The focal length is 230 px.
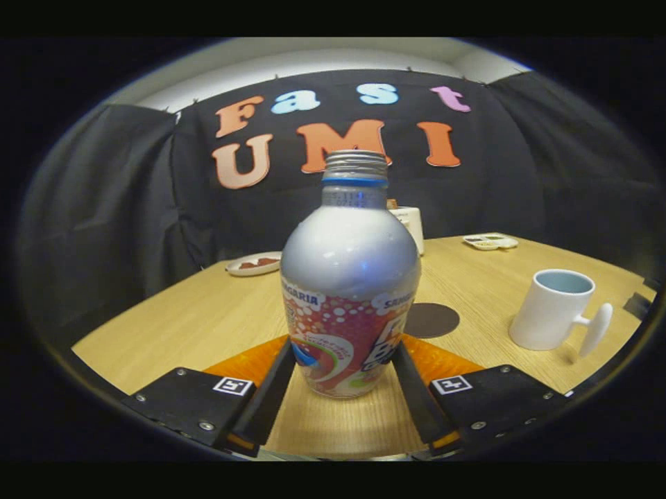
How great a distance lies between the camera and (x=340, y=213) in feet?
0.31

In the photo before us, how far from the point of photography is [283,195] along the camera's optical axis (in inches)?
30.07

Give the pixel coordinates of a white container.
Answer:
(413, 226)

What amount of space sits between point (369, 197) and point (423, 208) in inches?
27.38

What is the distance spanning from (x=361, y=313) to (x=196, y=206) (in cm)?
93.9

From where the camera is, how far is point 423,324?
0.708 feet

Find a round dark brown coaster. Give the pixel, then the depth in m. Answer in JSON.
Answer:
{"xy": [432, 319], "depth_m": 0.221}

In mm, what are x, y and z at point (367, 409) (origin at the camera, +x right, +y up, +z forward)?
(23, -126, 117)

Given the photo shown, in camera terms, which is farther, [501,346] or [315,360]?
[501,346]

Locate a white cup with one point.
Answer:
(553, 309)

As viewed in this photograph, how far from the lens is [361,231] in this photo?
0.292 feet

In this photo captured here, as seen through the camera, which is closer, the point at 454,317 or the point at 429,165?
the point at 454,317

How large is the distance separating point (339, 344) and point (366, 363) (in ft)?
0.08

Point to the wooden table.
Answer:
[193,326]

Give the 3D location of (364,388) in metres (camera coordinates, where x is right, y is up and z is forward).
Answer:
(0.020, -0.102, 0.119)

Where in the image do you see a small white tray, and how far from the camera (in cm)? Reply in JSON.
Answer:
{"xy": [490, 241], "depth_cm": 47.6}

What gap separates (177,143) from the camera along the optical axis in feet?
2.39

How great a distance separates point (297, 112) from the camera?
66.8 cm

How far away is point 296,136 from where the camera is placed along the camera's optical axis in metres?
0.69

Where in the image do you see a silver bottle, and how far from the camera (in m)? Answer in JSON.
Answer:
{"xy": [349, 290], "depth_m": 0.084}

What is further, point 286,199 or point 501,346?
point 286,199

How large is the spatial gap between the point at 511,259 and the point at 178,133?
1.28 metres

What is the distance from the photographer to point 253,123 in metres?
0.69
